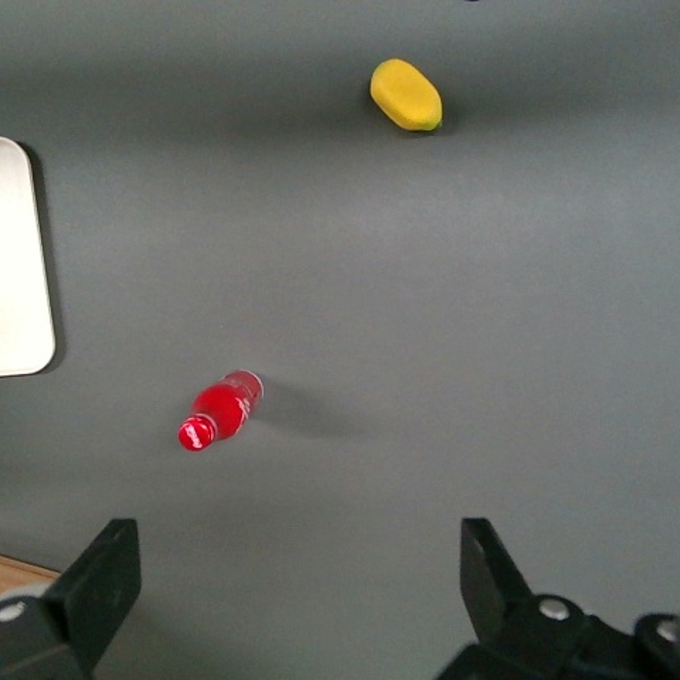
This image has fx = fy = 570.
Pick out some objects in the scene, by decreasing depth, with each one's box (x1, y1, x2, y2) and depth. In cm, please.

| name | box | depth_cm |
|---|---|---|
| yellow lemon | [370, 58, 442, 132] | 53.9 |
| red bottle | [178, 370, 264, 452] | 49.2 |

